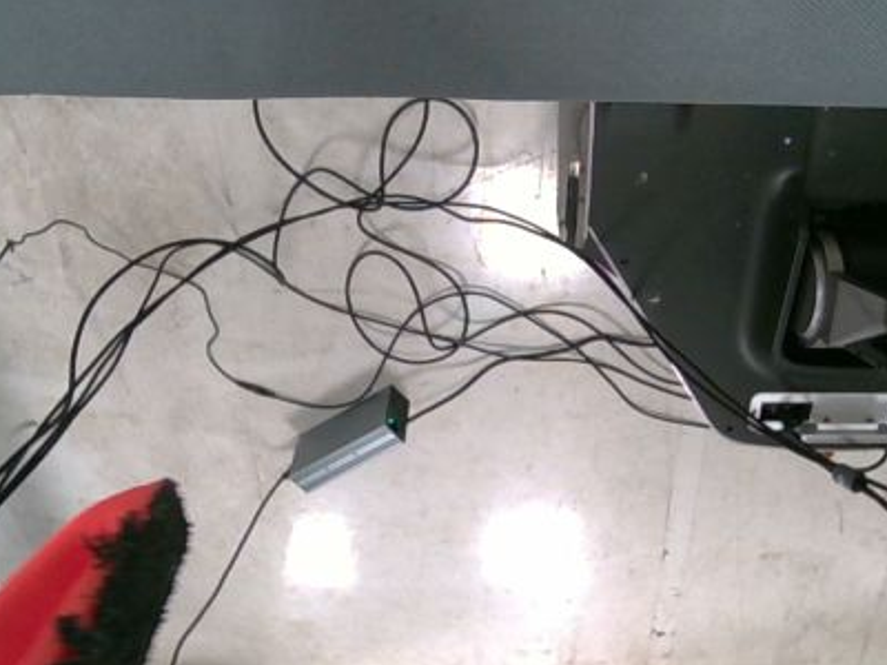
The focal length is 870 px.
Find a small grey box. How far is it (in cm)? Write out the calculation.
Location: (349, 440)
Edge pixels: (288, 472), (409, 405)
Apparent size = sqrt((409 - 288)^2 + (472 - 405)^2) = 138 px
True size ≈ 22.5 cm
Distance = focal length * true size / apparent size = 870 * 22.5 / 138 = 141.8 cm
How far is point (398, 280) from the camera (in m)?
1.31
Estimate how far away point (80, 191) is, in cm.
122.9
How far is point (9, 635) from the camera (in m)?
0.07
